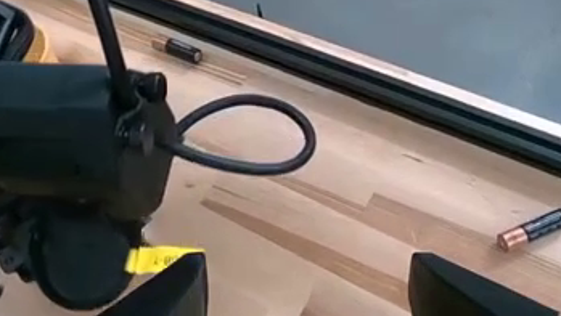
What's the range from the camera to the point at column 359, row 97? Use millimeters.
442
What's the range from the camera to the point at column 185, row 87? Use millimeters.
471
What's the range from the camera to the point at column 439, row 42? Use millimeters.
1536
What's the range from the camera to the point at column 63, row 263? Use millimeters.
271
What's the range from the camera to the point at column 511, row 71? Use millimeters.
1460
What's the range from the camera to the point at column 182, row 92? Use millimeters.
469
